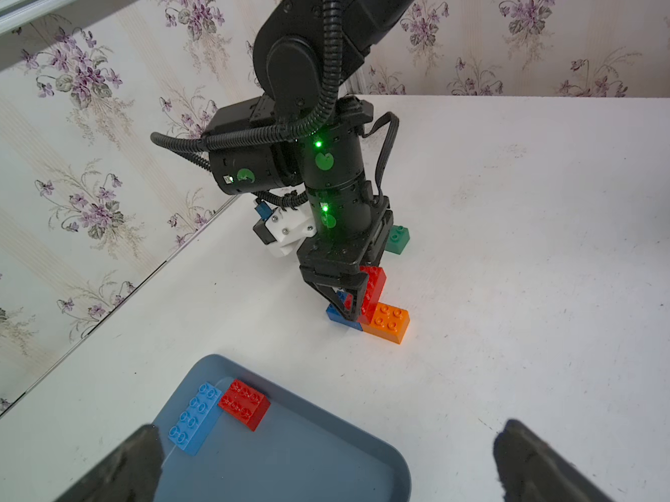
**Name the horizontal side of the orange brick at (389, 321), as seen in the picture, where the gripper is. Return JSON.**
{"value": "left"}

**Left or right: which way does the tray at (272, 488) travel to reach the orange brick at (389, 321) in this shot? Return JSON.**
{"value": "right"}

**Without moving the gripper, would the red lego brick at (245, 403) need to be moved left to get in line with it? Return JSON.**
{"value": false}

